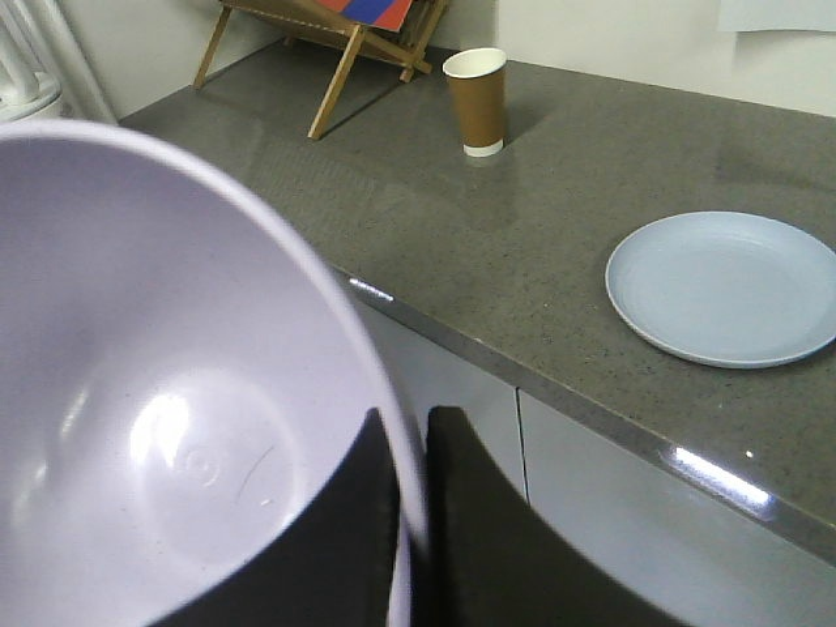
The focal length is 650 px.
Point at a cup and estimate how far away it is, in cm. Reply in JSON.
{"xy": [474, 72], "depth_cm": 92.7}
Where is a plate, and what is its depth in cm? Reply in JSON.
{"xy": [724, 288], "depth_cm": 66.0}
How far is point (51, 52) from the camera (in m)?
1.159
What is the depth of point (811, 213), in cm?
73.4
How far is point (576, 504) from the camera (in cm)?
74.5
